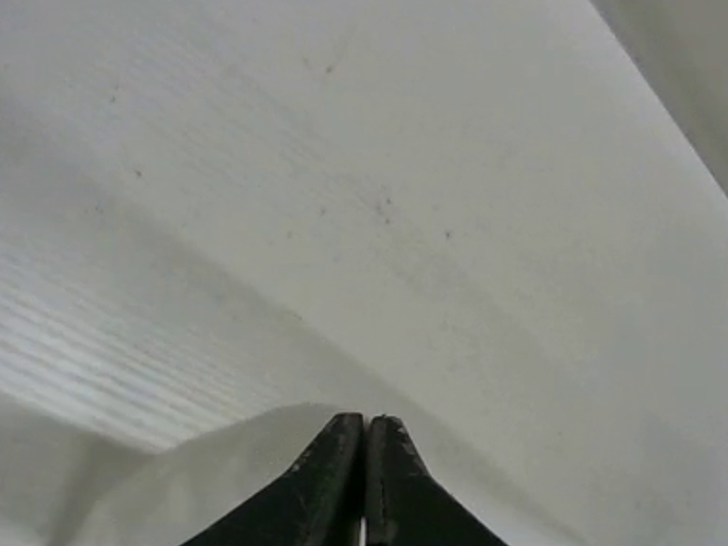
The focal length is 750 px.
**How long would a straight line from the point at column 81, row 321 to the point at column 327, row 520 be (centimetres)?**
16.0

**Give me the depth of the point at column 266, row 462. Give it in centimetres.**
26.8

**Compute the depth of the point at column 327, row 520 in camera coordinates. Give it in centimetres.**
9.2

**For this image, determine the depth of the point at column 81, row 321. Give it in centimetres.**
22.8

